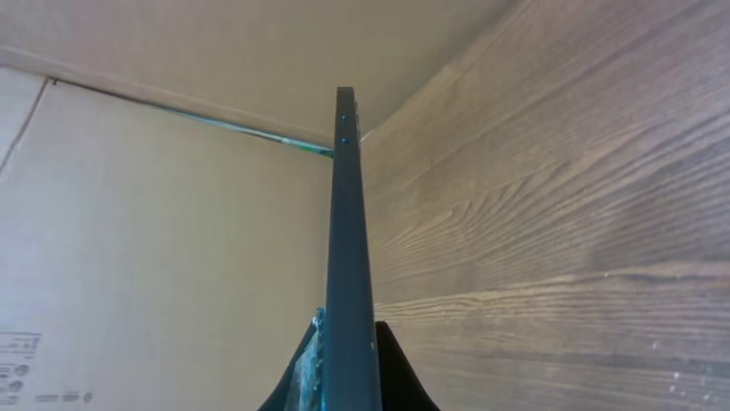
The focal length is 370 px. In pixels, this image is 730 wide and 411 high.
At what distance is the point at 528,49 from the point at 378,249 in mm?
418

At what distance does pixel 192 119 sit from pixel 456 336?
815 millimetres

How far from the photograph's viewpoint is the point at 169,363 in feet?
2.528

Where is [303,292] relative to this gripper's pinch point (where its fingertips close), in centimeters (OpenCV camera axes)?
(-14.5, 18.8, 83.6)

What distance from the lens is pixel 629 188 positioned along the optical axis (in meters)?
0.334

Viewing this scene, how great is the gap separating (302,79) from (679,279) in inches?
25.51

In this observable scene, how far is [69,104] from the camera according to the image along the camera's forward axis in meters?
0.836

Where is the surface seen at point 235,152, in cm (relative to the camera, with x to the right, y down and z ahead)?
(-32.8, -13.4, 96.1)

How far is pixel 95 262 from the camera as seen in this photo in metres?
0.769

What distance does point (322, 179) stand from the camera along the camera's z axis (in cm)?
104.5

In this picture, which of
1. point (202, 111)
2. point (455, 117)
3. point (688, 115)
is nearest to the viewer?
point (688, 115)

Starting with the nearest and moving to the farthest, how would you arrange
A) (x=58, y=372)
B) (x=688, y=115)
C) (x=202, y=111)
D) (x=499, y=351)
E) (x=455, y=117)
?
(x=688, y=115) → (x=499, y=351) → (x=455, y=117) → (x=58, y=372) → (x=202, y=111)

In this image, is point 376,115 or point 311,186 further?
point 311,186

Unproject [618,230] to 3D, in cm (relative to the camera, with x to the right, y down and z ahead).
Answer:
(23.5, 2.4, 33.6)

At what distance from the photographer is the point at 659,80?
1.073 feet

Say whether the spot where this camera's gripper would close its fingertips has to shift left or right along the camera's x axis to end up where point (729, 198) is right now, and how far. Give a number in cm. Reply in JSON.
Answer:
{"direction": "right", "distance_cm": 27.2}

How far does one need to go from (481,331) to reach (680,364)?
0.667 feet

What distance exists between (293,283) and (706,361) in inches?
30.93

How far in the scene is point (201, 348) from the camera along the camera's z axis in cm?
80.3

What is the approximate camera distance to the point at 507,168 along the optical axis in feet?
1.532

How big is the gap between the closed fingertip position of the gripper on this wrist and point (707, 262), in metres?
0.318

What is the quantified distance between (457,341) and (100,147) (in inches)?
33.88

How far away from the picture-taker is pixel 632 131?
34.0 cm

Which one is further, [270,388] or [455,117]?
[270,388]

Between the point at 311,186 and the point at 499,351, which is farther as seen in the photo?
the point at 311,186

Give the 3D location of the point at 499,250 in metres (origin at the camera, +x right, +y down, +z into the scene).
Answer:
(0.169, 0.057, 0.455)

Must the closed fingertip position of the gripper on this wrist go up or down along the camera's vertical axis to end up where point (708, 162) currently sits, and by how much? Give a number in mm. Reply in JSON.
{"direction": "up", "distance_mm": 67}
